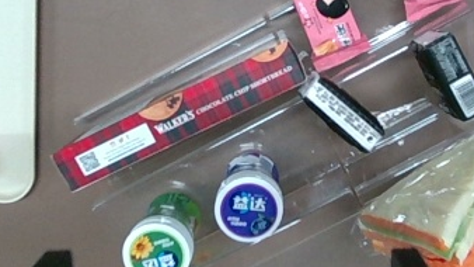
1. How much do the fingers need to go left or right to get in line with the sandwich at column 450, row 208 (mm)? Leave out the unit. Positive means left.
-128
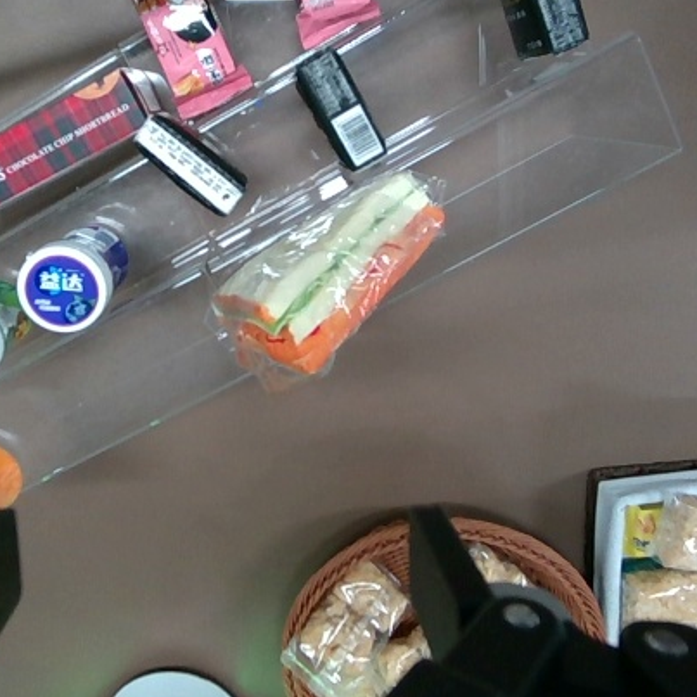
2. How much do the fingers need to go left or right to get in line with the tartan biscuit box at column 68, row 128 (mm)? Leave out the unit. Use signs: + is left.
119
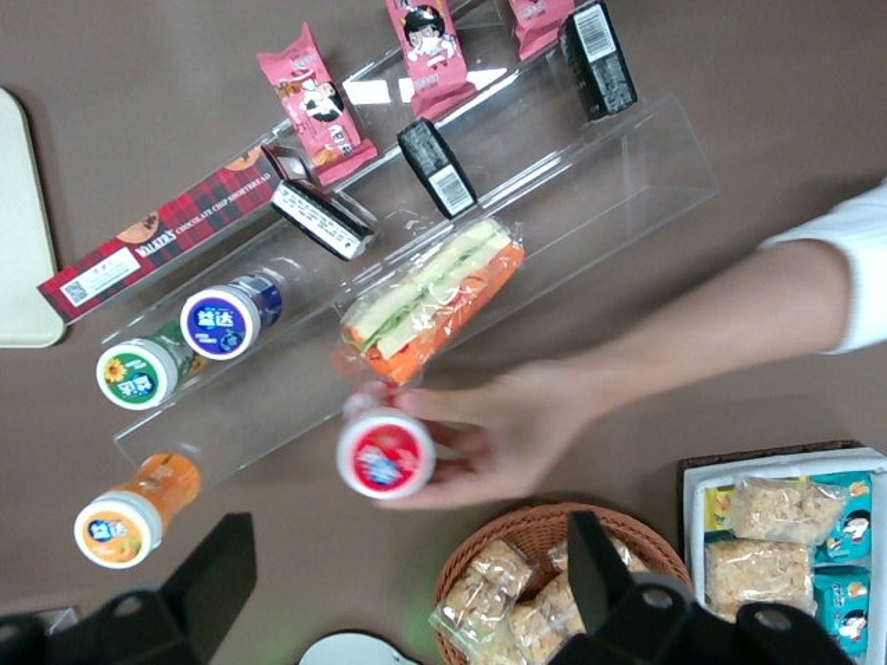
3. How much do the fingers need to go left or right to get in line with the shelved sandwich (mm)? Leave out the unit. Positive means left.
20
